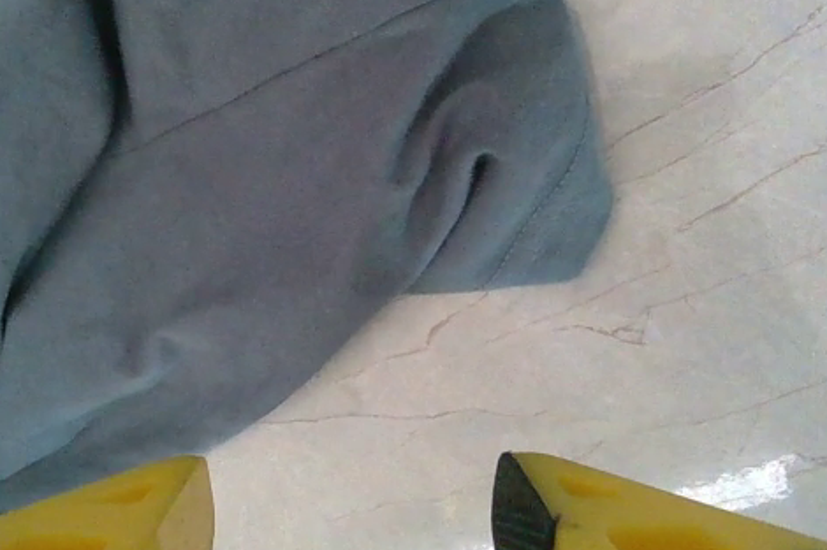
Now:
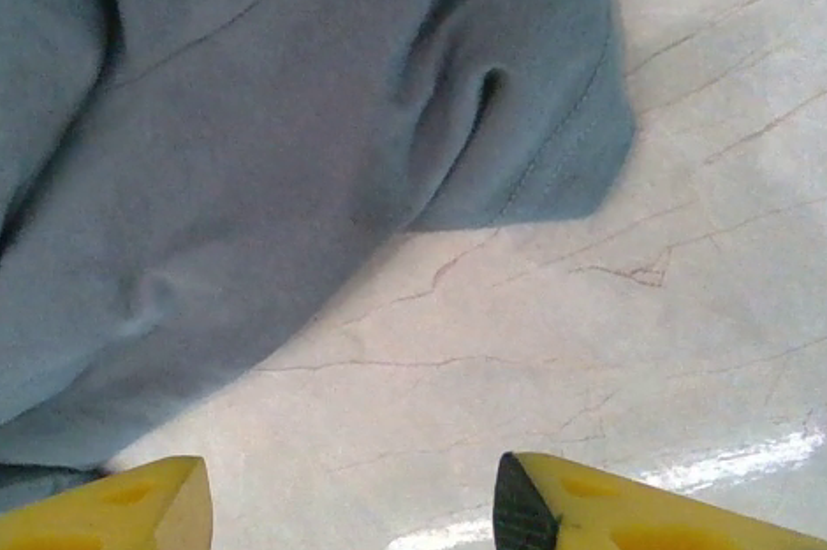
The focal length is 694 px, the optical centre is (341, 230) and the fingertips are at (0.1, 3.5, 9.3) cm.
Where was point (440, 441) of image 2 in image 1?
[435, 490]
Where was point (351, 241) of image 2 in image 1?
[351, 305]
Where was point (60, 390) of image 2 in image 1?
[63, 445]
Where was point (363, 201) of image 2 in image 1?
[363, 268]
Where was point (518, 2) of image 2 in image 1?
[505, 92]
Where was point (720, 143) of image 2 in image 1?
[691, 213]
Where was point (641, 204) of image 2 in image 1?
[621, 268]
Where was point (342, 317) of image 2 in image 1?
[340, 372]
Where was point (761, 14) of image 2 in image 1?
[723, 98]
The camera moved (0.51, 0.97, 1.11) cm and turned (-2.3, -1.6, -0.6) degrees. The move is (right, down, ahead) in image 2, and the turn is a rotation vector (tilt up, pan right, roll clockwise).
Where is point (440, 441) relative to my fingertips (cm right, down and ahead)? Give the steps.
Same point in image 1: (435, 490)
Lens distortion: small
Without the rotation = (435, 490) rotated by (2.3, 1.6, 0.6) degrees = (451, 461)
Disparity in y = 461 - 441 = 20 px
Pixels from centre = 461 - 230 = 231 px
Depth = (focal length * move down - pixels from centre * move ahead) / disparity = (694 * 0.97 - 231 * 1.11) / 20 = (673.18 - 256.41) / 20 = 416.77 / 20 = 20.8 cm
Right of the camera = (x - centre x) * depth / focal length = (440 - 341) * 20.8 / 694 = 3.0 cm
Down from the camera = (y - centre y) * depth / focal length = (441 - 230) * 20.8 / 694 = 6.3 cm
From the fingertips = (right, down, depth) - fingertips = (3.0, 6.3, 20.8) - (0.1, 3.5, 9.3) = (2.9, 2.8, 11.5) cm
Would the fingertips close on that exact spot? no
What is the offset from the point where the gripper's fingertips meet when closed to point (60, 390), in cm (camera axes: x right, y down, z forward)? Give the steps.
Same point in image 1: (63, 445)
Lens distortion: small
Without the rotation = (63, 445) rotated by (2.3, 1.6, 0.6) degrees = (86, 410)
Disparity in x = 86 - 60 = 26 px
Pixels from centre = 86 - 341 = -255 px
Depth = (focal length * move right - pixels from centre * move ahead) / disparity = (694 * 0.51 - (-255) * 1.11) / 26 = (353.94 - (-283.05)) / 26 = 636.99 / 26 = 24.5 cm
Right of the camera = (x - centre x) * depth / focal length = (60 - 341) * 24.5 / 694 = -9.9 cm
Down from the camera = (y - centre y) * depth / focal length = (390 - 230) * 24.5 / 694 = 5.6 cm
From the fingertips = (right, down, depth) - fingertips = (-9.9, 5.6, 24.5) - (0.1, 3.5, 9.3) = (-10.0, 2.1, 15.2) cm
Would the fingertips close on that exact spot? no
